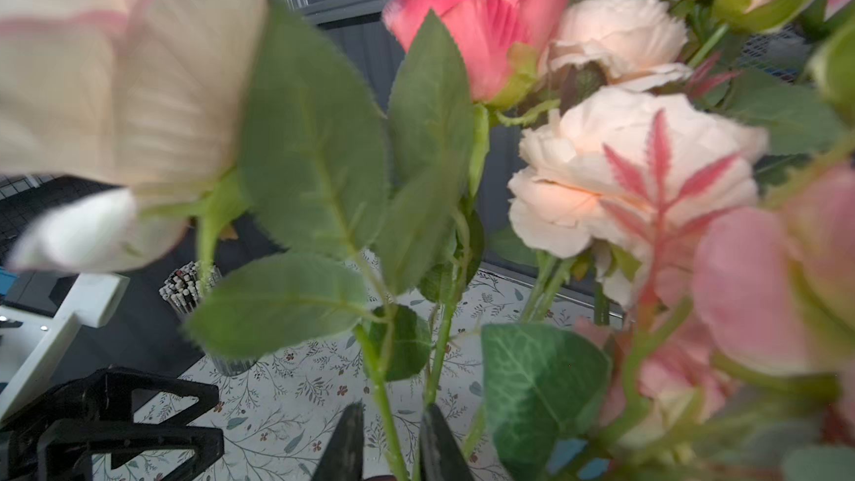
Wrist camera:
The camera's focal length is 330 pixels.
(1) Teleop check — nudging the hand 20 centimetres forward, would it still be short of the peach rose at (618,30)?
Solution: No
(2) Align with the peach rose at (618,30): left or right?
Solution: Right
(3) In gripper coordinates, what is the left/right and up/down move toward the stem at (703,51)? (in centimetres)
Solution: 12.5 centimetres right, then 9.0 centimetres up
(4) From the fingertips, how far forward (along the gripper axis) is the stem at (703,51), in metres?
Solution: 0.091 metres
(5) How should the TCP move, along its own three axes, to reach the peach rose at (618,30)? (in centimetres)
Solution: 8.5 centimetres right, then 9.7 centimetres up, then 8.5 centimetres forward
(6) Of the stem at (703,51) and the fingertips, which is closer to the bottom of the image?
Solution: The fingertips
